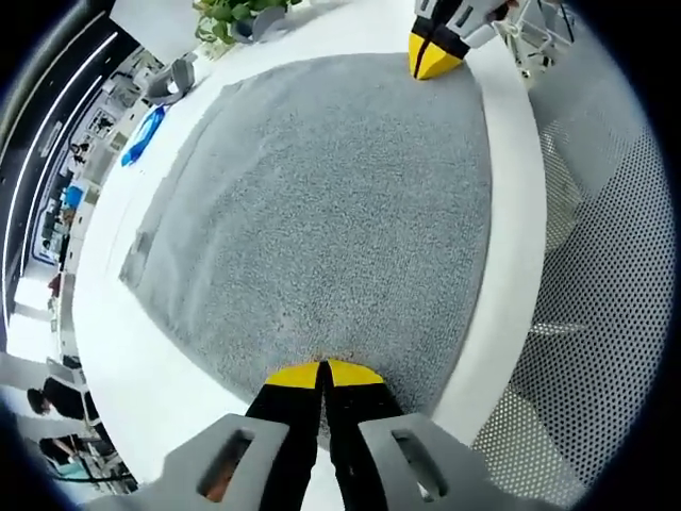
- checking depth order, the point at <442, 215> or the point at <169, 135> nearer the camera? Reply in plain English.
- The point at <442, 215> is in front.
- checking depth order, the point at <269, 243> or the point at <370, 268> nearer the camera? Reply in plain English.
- Pretty sure it's the point at <370, 268>.
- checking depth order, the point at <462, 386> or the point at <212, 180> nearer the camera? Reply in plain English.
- The nearer one is the point at <462, 386>.
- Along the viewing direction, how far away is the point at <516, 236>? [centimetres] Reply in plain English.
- It's 10.6 cm away.
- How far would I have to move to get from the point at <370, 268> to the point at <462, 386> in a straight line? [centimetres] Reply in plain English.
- The distance is about 9.0 cm.
